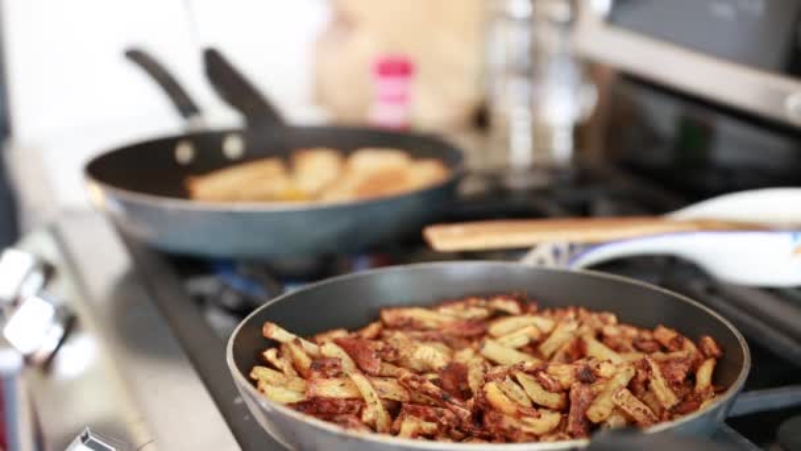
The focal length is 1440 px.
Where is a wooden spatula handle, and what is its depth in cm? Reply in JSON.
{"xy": [560, 232], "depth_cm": 95.7}
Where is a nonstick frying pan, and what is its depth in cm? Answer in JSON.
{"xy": [252, 226], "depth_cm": 102.0}
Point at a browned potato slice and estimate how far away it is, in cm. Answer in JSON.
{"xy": [519, 323], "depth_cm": 88.0}
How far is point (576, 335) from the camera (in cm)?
86.9
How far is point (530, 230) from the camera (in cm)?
95.2
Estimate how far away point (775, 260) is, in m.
0.945
